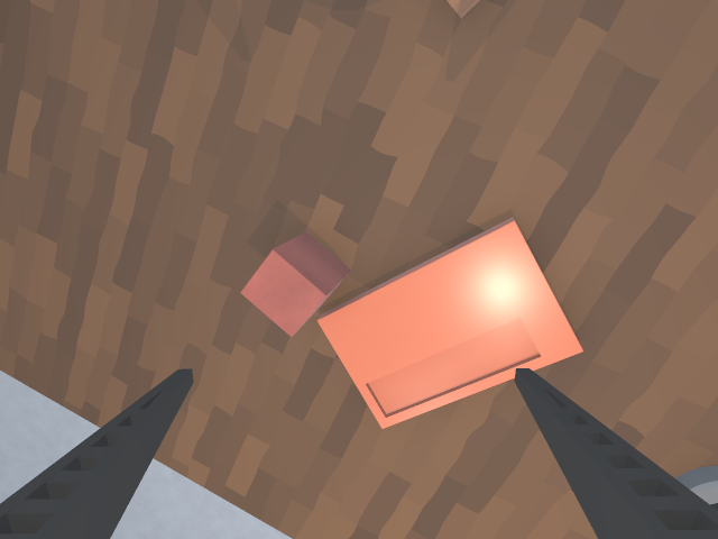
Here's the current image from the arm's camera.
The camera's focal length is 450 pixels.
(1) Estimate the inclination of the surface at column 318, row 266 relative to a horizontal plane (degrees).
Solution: 90°
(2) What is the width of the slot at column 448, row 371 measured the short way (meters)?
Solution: 0.04 m
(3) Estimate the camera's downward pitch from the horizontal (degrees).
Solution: 70°
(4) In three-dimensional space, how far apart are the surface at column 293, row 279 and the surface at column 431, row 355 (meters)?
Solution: 0.14 m
